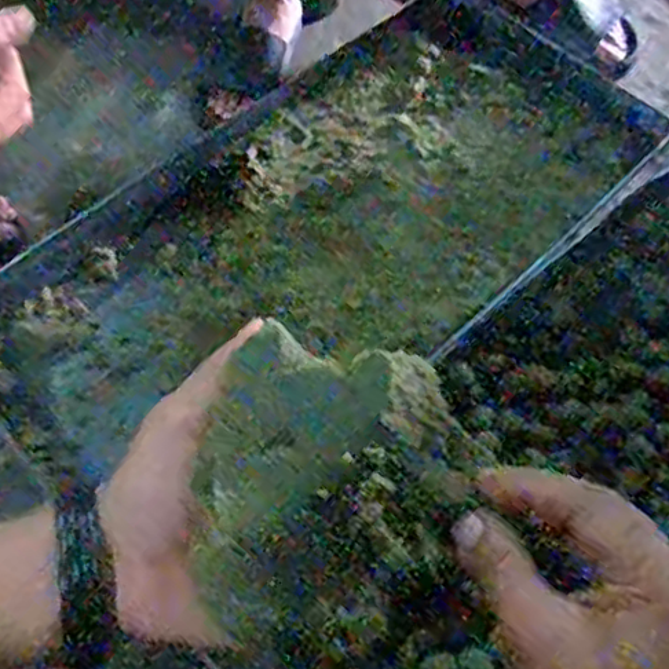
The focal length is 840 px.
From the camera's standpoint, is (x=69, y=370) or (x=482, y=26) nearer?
(x=69, y=370)

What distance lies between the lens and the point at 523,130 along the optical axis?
41.94 inches

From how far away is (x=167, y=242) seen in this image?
0.926 metres

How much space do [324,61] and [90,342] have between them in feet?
1.566

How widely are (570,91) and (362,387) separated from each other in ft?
2.907

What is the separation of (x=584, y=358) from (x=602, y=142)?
299 millimetres

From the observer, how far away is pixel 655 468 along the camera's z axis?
85.4 cm

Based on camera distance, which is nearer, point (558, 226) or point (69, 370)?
point (69, 370)

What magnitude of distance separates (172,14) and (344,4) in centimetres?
22.0

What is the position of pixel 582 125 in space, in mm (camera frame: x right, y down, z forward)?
(307, -259, 1068)

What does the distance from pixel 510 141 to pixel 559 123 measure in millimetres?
70

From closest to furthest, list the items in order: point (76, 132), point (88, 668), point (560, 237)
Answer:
point (88, 668), point (560, 237), point (76, 132)

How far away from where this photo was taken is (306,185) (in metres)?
0.984

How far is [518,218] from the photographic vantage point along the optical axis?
994 millimetres

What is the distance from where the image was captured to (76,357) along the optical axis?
0.893 meters

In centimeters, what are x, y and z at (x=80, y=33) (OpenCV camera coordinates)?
(-32.6, -38.6, 105.2)

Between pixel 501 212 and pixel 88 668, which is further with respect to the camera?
pixel 501 212

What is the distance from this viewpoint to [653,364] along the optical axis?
91.7 centimetres

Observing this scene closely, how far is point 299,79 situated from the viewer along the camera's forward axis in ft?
3.500

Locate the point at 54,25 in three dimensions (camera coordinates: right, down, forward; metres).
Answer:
(-0.355, -0.392, 1.037)

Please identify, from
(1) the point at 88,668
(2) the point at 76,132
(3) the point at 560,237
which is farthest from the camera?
(2) the point at 76,132

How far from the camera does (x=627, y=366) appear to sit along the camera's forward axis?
36.06 inches

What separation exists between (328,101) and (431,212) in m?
0.207
